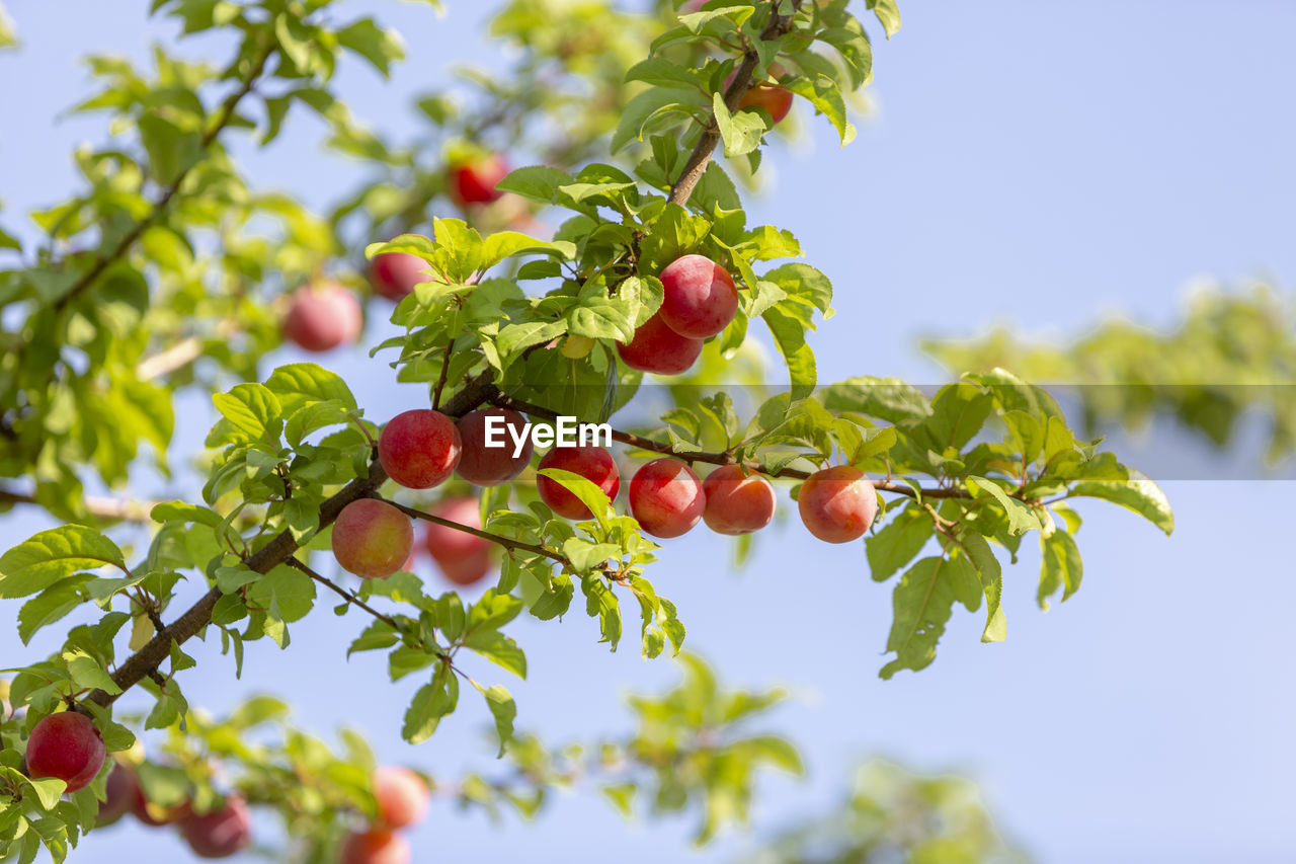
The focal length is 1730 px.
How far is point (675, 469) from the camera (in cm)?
58.0
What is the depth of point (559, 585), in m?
0.561
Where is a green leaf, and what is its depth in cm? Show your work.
Location: (919, 615)
Edges: (889, 678), (938, 557)
Size in pixels = sqrt((938 - 889)^2 + (678 - 557)^2) = 131 px
True size: about 4.6 cm
Depth = focal length * true size / size in pixels = 1730 * 4.6 / 131 = 60.7 cm
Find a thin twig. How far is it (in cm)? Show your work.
Location: (720, 456)
Edges: (494, 401), (968, 494)
Size in pixels = sqrt((968 - 494)^2 + (494 - 401)^2) = 483 px
True size: about 16.4 cm
Depth = focal length * true size / size in pixels = 1730 * 16.4 / 483 = 58.7 cm
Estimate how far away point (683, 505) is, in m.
0.576
